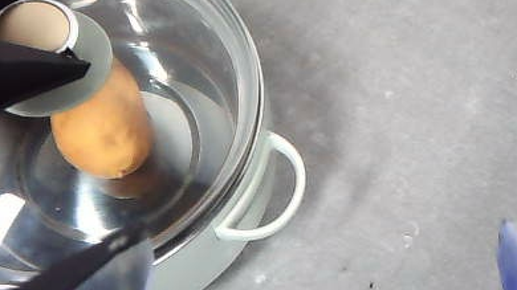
Which half of the photo should I crop off to keep the knob located at (35, 28), left or right? right
Treated as a south-up map, would the potato located at (102, 127) lie to the south of the lid located at (171, 56)? no
If a scanner bar swept this photo starting at its right side, which would it pass over sooner, the lid located at (171, 56) or the knob located at (35, 28)? the lid
Which sideways error, left or right from the camera's view, does the lid located at (171, 56) have when the gripper is the reference? left
